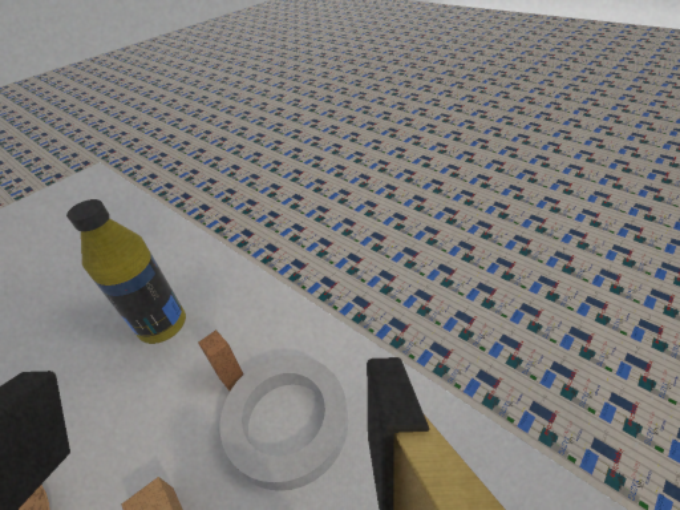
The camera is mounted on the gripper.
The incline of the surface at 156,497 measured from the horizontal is 0 deg.
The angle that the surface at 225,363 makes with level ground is 90 deg.
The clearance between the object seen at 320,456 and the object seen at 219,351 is 0.007m.
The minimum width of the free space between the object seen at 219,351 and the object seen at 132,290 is 0.087m.
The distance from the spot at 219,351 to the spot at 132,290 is 0.115m.
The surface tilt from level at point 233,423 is 0 deg.
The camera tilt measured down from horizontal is 45 deg.
